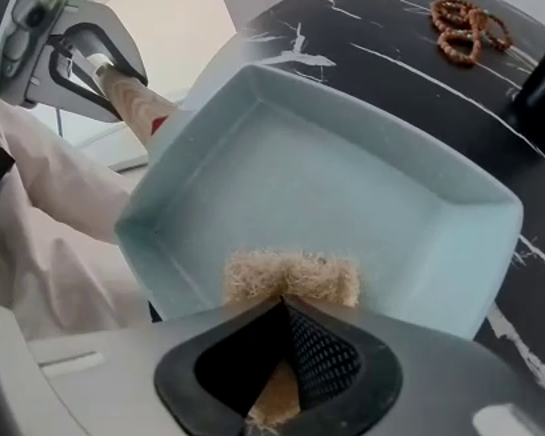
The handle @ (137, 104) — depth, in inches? 5.2
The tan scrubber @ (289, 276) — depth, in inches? 4.9
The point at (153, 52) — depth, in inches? 29.3
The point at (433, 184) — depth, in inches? 4.2
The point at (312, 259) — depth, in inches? 4.9
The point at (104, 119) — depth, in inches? 6.0
